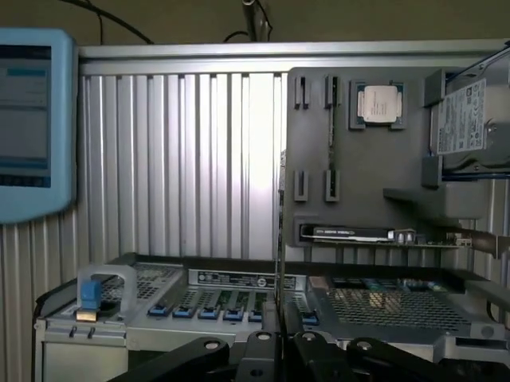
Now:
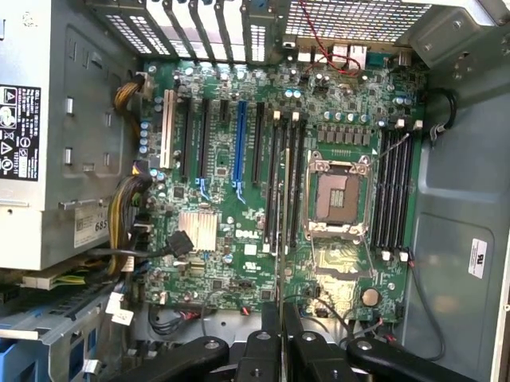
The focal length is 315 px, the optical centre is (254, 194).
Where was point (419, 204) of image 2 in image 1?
out of view
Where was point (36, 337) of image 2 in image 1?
out of view
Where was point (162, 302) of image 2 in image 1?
out of view
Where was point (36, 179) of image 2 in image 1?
out of view
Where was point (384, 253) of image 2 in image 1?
out of view
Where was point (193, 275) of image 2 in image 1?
out of view
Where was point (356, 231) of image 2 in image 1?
out of view
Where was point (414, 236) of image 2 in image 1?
out of view
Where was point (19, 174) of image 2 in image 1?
out of view
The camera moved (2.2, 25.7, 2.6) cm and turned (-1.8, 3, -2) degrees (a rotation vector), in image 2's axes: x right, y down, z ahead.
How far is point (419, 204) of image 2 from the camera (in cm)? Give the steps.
Same point in image 1: out of view, so can't triangulate
Depth by eye: about 35.8 cm
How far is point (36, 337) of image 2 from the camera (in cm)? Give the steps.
Same point in image 1: out of view, so can't triangulate
Depth by eye: about 23.8 cm
